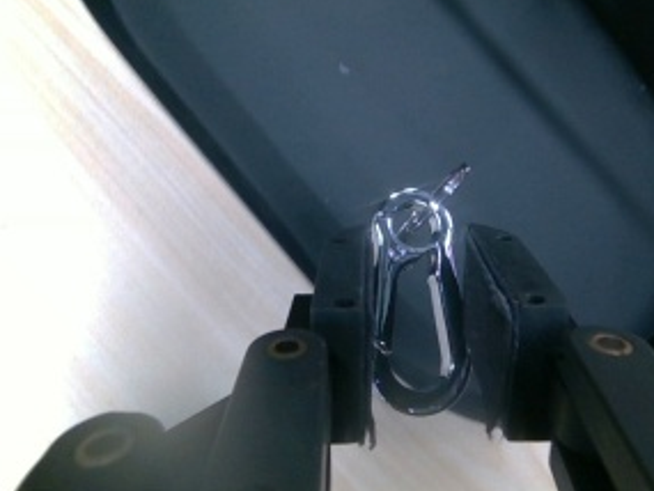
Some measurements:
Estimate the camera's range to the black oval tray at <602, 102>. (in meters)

Looks like 0.187 m.

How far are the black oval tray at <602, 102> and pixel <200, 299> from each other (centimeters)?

About 17.8 cm.

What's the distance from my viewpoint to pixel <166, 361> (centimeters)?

Depth: 20.6 cm.

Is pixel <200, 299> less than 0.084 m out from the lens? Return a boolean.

false

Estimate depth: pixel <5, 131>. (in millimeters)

That's 203 mm.

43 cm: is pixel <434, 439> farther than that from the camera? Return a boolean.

false

